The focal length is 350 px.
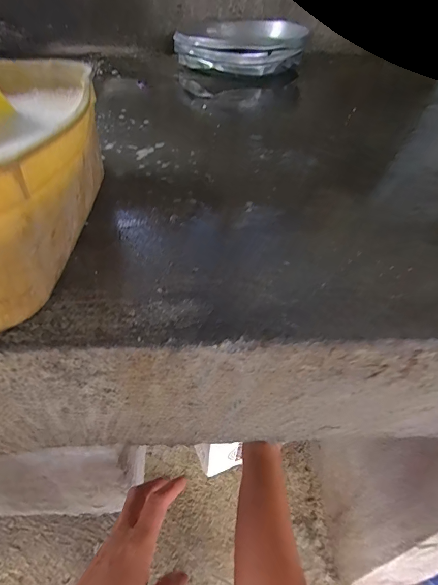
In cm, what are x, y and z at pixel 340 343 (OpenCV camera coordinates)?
(5.5, 2.3, 15.8)

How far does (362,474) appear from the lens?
0.539m

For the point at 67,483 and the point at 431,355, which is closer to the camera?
the point at 431,355

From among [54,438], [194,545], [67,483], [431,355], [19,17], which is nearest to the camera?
[431,355]

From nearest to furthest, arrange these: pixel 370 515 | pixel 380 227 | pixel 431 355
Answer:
pixel 431 355, pixel 380 227, pixel 370 515

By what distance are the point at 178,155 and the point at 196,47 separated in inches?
11.36

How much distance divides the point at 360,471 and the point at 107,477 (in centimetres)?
38.7

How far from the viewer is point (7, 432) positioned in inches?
7.82

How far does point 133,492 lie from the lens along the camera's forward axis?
32.7 centimetres

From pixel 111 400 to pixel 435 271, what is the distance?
18.9 centimetres

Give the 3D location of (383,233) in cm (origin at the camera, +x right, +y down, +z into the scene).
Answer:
(10.5, -3.8, 22.3)

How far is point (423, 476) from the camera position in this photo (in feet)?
1.290

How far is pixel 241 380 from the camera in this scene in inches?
6.91

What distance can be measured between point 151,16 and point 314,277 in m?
0.655

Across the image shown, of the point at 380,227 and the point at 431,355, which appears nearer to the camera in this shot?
the point at 431,355

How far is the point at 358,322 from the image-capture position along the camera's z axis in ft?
0.536

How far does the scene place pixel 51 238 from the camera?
0.525ft

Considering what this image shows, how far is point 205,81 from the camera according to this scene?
526 millimetres

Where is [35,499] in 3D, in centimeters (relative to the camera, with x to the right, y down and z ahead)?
(-22.0, 24.8, 41.8)

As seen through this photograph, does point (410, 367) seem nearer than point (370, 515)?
Yes

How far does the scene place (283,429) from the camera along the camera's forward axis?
21.2 cm

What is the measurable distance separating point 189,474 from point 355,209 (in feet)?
2.421

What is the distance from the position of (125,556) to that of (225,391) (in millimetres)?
194
